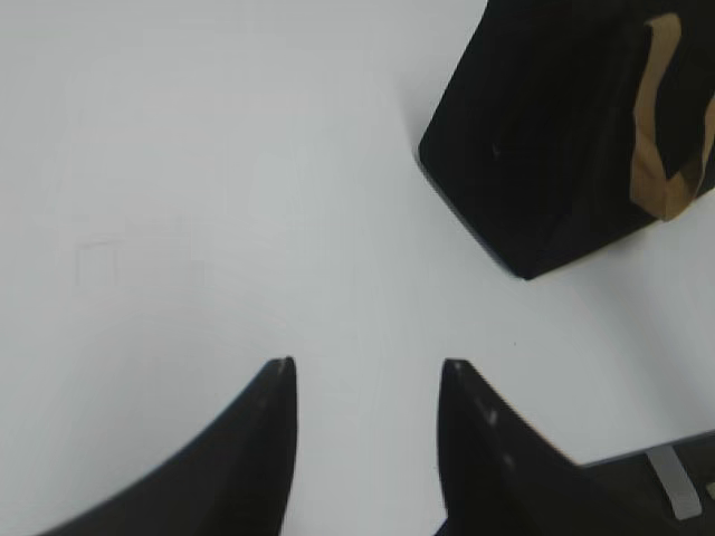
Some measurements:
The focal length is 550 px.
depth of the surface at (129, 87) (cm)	47.6
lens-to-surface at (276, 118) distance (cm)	47.2
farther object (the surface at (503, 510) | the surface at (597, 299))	surface at (597, 299)
